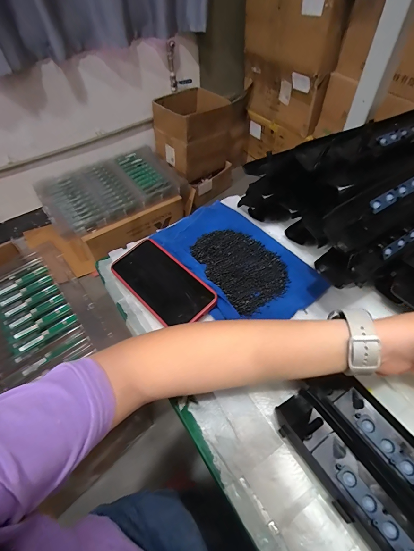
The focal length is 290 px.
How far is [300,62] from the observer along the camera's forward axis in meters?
1.27

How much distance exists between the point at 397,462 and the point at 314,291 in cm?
20.3

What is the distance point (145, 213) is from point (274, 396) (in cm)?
124.7

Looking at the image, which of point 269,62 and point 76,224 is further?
point 269,62

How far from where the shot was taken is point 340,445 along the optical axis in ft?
0.97

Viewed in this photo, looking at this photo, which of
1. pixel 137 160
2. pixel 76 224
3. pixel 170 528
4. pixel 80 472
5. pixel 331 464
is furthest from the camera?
pixel 137 160

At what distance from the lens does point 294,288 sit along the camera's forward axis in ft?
1.33

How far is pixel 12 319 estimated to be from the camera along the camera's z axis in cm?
66.8

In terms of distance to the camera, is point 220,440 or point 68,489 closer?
point 220,440

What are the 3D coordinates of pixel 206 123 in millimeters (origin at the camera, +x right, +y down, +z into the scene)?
(-3, -752, 1448)

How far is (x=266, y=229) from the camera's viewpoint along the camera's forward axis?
1.626 feet

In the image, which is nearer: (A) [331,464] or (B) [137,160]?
(A) [331,464]

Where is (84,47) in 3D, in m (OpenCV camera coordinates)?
(-0.503, -0.941, 1.208)

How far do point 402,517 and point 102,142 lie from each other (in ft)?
5.67

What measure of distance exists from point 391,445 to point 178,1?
1694mm

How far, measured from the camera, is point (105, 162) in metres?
1.58

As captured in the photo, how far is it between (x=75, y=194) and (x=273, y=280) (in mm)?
1301

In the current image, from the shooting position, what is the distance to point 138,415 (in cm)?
98.6

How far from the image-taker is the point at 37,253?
0.78 m

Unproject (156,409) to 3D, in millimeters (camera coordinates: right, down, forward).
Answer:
(-180, 480, 1053)

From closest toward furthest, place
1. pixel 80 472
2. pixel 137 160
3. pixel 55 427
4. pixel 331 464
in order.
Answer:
pixel 55 427
pixel 331 464
pixel 80 472
pixel 137 160

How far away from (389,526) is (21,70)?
1531 millimetres

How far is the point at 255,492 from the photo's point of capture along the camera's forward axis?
277 mm
